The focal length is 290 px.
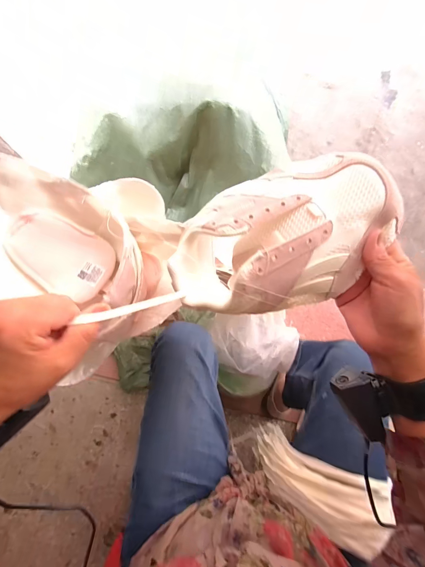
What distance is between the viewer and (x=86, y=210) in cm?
33.6

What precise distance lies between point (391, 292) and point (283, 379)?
2.001 ft

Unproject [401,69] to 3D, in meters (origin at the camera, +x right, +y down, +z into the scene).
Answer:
(0.815, -0.923, 1.237)

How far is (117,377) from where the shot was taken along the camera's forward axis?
871 millimetres

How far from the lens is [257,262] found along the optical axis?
0.256 m

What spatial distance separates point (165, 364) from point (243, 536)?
23.5 centimetres

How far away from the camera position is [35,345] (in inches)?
7.69

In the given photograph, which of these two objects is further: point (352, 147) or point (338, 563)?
point (352, 147)

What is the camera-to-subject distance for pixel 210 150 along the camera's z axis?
794 mm

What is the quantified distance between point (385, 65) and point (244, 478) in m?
1.645

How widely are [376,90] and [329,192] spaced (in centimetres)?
134.9

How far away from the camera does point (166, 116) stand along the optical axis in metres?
0.747

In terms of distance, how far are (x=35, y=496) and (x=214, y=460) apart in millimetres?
697

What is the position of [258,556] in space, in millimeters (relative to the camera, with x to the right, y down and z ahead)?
(41, 240, 252)

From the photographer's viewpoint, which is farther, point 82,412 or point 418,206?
point 418,206

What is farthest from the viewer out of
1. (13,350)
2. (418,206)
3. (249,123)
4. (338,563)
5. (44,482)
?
(418,206)

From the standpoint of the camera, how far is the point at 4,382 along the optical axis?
7.51 inches

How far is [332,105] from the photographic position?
1.181 m

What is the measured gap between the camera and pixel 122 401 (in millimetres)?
863

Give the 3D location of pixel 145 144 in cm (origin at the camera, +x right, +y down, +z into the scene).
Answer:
(-18.1, -37.4, 77.1)

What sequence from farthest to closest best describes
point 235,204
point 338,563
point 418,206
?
point 418,206 → point 338,563 → point 235,204

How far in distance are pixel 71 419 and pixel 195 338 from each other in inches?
24.77

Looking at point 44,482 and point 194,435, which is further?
point 44,482
